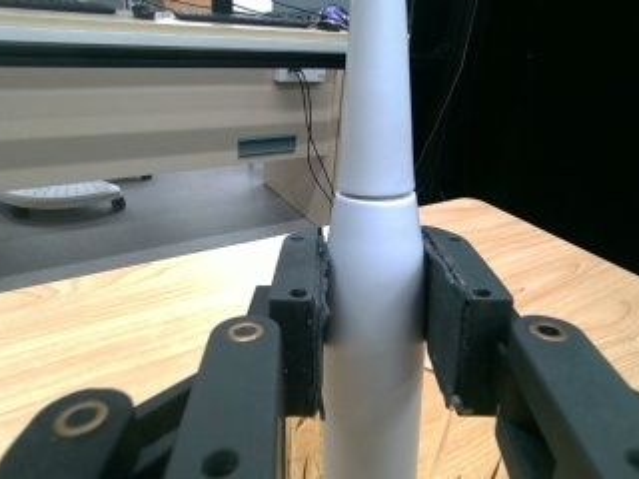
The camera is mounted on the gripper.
Between pixel (498, 90) and the white electric toothbrush at (374, 300), the lens is nearest to the white electric toothbrush at (374, 300).
Pixel (242, 86) is farther from the camera than pixel (430, 222) by 81.1 cm.
Looking at pixel (448, 354) and pixel (606, 56), the one further back is pixel (606, 56).
Going straight from pixel (498, 90) to the white electric toothbrush at (374, 300) covers 142.4 cm.
As for pixel (514, 266) and pixel (278, 144), the farther away is pixel (278, 144).
